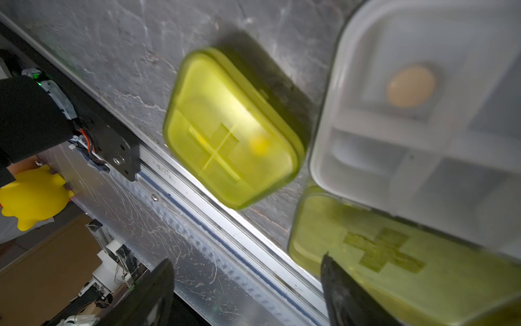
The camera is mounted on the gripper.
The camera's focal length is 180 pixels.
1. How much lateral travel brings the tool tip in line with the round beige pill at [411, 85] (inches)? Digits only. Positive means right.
2.1
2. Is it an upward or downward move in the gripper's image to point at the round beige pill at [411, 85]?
up
